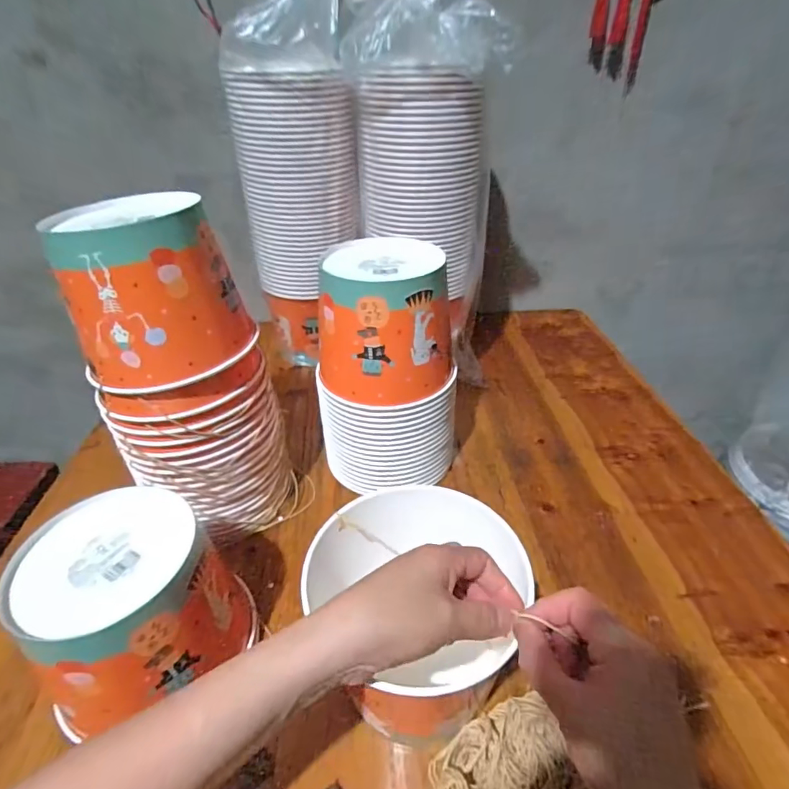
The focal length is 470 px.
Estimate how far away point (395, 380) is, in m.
0.492
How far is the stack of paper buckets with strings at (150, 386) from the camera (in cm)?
47.3
